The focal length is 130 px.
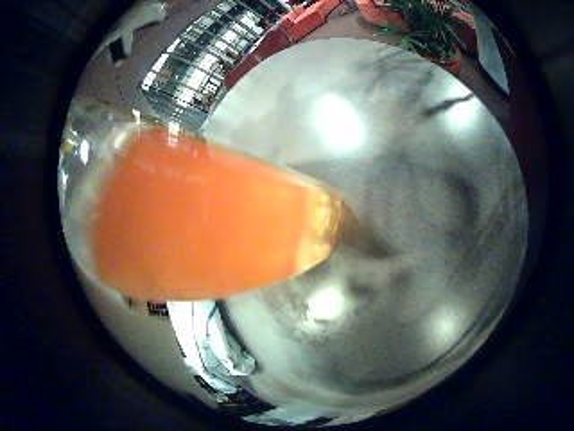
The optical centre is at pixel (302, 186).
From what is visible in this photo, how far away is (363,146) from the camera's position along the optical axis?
60 mm

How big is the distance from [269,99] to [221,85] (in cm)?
508.3

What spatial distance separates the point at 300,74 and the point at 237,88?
9.84 inches

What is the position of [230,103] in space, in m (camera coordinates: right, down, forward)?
(-0.174, -0.176, 0.261)

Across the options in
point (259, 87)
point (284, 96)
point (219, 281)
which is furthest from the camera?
point (259, 87)

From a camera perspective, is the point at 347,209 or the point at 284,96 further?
the point at 284,96

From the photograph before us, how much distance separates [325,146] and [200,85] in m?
5.314

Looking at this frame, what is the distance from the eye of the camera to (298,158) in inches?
3.31

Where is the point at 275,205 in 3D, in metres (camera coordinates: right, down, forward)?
(-0.005, 0.004, 0.022)

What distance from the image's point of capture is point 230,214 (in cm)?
1.6

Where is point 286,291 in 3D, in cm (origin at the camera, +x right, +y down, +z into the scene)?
(-1.2, 6.7, 6.5)

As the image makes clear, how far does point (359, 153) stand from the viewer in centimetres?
6.0

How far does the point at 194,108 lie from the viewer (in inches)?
121.24

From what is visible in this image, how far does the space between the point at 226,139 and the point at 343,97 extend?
0.644 feet

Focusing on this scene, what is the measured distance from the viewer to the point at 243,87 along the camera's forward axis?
23.5 centimetres

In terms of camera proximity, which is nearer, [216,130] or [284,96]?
[284,96]

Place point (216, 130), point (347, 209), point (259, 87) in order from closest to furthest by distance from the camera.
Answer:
1. point (347, 209)
2. point (259, 87)
3. point (216, 130)

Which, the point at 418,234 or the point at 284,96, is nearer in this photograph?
the point at 418,234

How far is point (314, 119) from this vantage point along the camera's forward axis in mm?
83

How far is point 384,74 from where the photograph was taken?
0.058 metres

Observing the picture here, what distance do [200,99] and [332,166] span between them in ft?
16.078

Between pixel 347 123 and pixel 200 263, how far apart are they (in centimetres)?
7.7

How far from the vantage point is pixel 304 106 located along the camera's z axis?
0.305 ft
